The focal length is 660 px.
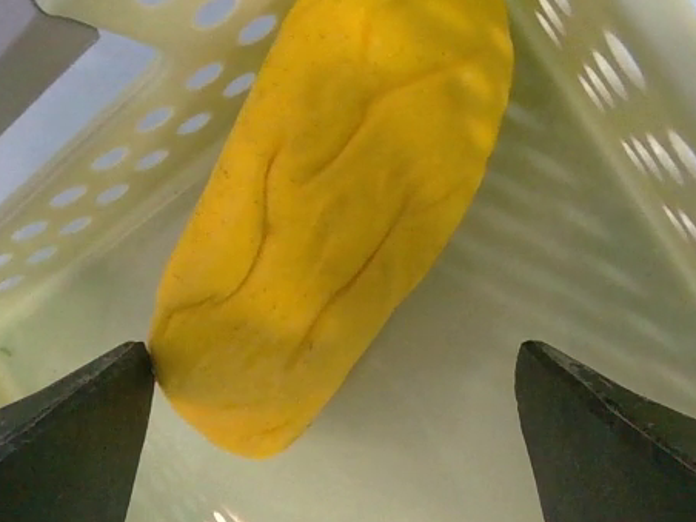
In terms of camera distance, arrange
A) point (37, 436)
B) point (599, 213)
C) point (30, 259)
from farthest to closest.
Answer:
point (30, 259) > point (599, 213) > point (37, 436)

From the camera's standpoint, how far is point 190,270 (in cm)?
12.8

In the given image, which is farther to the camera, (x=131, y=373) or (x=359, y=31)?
(x=131, y=373)

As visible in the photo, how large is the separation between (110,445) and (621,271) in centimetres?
11.2

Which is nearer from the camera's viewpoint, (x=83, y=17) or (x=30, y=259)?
(x=83, y=17)

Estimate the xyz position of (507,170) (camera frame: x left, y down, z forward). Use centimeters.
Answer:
(-3.6, -2.0, 15.0)

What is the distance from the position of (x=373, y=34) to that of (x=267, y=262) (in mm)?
44

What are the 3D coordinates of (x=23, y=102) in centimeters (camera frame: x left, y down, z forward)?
(5.4, -2.6, 10.9)

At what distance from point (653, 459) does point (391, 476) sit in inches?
3.79

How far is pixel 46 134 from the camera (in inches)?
7.58

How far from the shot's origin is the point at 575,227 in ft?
0.486

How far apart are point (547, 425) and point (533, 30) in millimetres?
82

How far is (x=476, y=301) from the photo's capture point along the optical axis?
15.7 centimetres

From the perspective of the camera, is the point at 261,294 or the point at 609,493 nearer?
the point at 609,493

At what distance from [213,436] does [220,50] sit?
0.081 meters

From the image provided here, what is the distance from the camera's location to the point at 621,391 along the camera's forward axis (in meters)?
0.112

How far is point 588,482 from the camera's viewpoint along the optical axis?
10.7 cm

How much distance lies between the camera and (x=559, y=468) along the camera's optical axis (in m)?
0.122

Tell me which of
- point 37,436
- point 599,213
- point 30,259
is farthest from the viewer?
point 30,259

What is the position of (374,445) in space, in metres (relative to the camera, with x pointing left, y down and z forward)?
(-0.007, 0.049, 0.173)

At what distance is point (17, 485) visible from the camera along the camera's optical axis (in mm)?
85

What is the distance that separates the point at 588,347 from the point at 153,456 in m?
0.129

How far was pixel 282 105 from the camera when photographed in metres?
0.114
